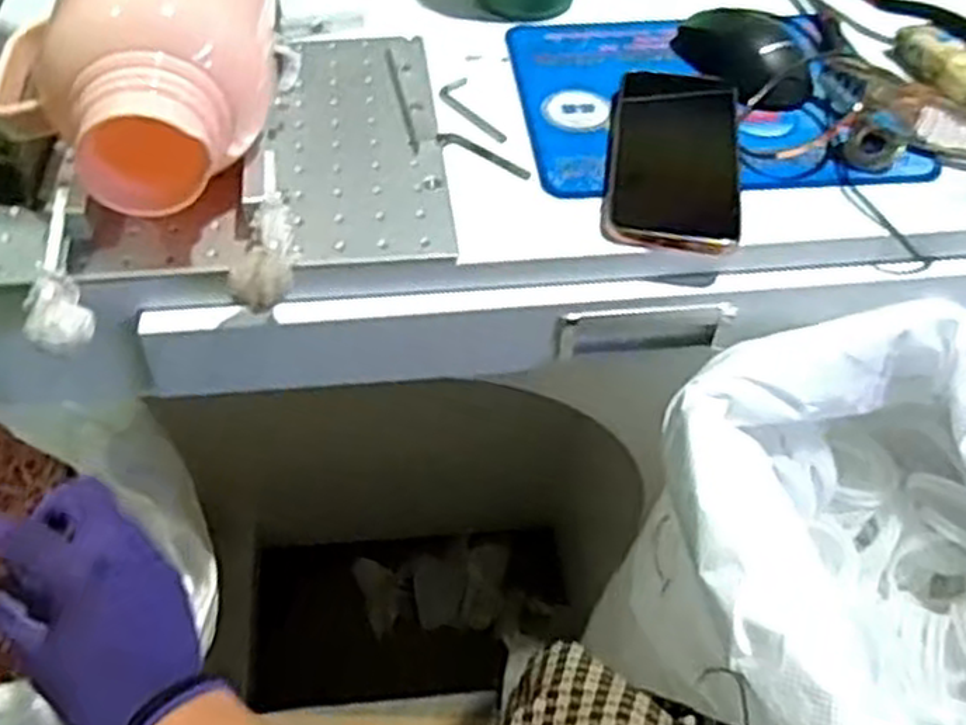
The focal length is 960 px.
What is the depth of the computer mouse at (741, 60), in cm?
70.2
